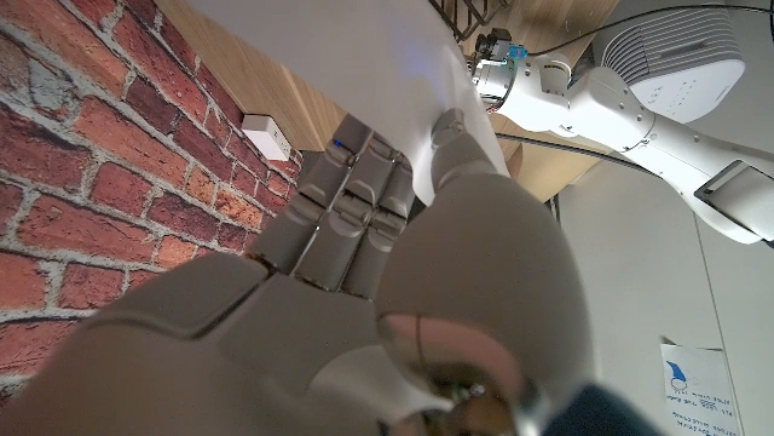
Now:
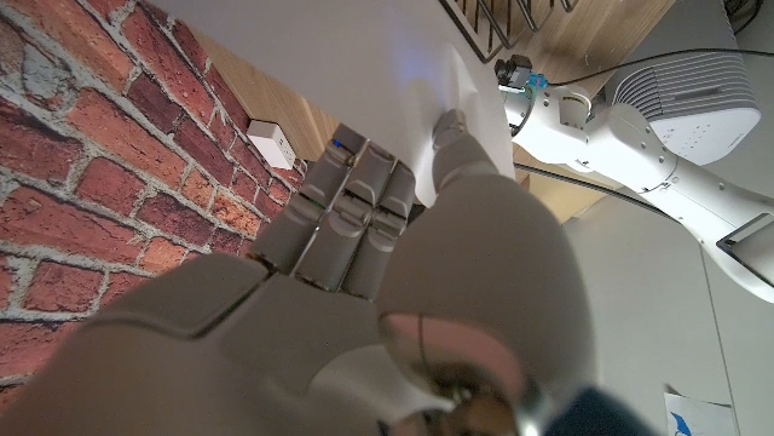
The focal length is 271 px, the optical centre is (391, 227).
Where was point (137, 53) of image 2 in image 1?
[130, 58]
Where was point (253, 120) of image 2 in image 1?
[246, 114]
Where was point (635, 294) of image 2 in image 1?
[631, 254]
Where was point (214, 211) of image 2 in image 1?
[218, 207]
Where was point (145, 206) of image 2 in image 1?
[154, 206]
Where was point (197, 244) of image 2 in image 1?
[205, 239]
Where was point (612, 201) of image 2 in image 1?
[606, 166]
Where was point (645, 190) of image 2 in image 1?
[626, 149]
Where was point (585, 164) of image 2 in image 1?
[569, 129]
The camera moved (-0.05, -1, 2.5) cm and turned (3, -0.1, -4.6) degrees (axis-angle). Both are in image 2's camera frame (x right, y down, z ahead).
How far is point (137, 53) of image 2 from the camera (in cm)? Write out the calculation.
In image 1: (130, 58)
Lens distortion: small, but non-square pixels can throw off triangulation
Depth ≈ 40.3 cm
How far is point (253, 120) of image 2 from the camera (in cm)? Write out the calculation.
In image 1: (246, 114)
Lens distortion: small, but non-square pixels can throw off triangulation
Depth ≈ 68.5 cm
